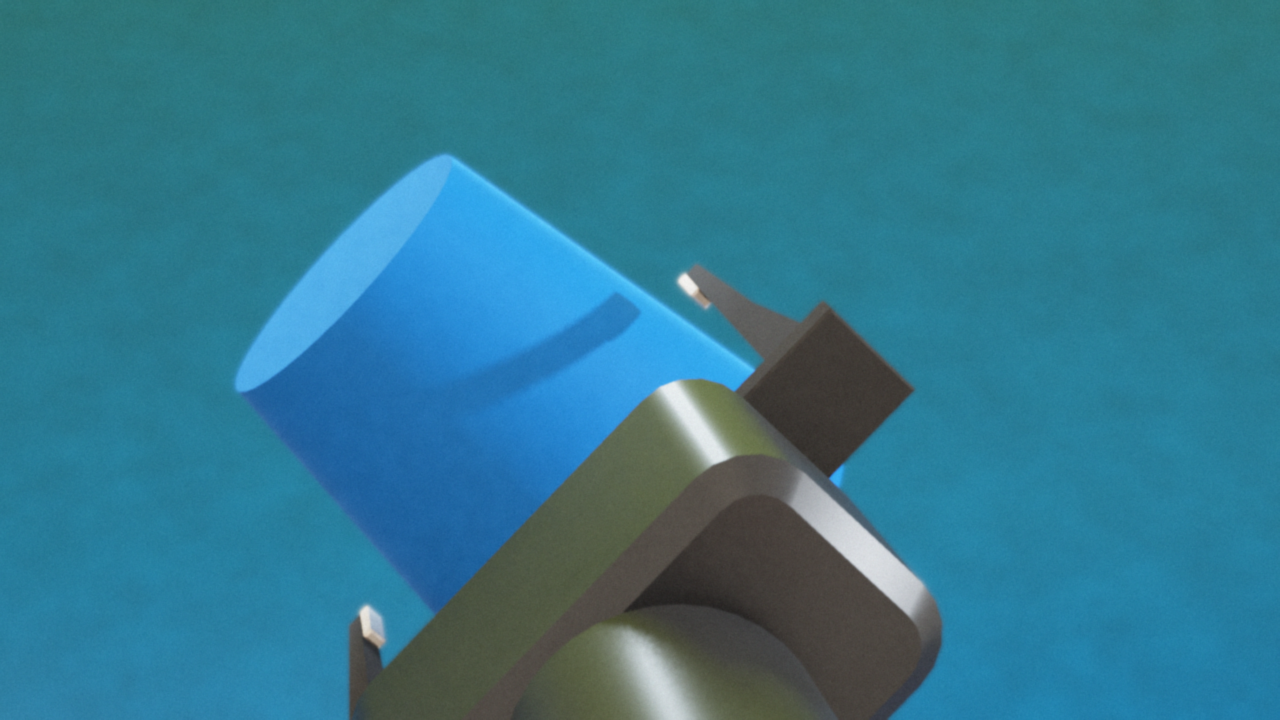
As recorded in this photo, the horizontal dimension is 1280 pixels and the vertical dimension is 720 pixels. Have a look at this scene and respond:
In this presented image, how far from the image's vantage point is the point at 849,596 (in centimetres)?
31.6

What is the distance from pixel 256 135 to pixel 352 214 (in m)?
0.196

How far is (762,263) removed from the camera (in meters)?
2.481

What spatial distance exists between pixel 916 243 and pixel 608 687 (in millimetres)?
2249

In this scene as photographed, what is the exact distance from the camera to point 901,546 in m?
2.152

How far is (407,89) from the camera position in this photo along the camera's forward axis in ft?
8.968

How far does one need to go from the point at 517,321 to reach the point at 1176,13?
8.442 feet

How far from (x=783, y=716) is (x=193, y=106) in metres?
2.509

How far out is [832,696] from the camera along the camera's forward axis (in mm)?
319

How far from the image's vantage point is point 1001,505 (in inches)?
86.44

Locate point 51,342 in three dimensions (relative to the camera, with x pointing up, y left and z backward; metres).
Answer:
(0.018, 0.603, -2.369)

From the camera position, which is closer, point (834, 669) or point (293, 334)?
point (834, 669)

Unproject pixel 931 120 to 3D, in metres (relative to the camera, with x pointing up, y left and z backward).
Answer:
(0.279, -0.339, -2.693)

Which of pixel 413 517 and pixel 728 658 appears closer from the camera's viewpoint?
pixel 728 658

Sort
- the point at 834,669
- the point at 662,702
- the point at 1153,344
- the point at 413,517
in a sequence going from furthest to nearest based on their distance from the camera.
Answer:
1. the point at 1153,344
2. the point at 413,517
3. the point at 834,669
4. the point at 662,702

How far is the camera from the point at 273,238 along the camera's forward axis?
250.7cm

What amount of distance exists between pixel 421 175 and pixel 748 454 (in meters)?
0.173

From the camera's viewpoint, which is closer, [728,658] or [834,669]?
[728,658]

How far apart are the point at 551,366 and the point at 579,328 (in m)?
0.010

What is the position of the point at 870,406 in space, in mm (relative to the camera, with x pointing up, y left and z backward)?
(-7, -36, -363)

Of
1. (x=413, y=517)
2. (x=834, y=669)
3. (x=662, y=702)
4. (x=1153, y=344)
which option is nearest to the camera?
(x=662, y=702)

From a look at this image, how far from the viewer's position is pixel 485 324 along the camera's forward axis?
1.427 ft

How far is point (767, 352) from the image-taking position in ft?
1.267
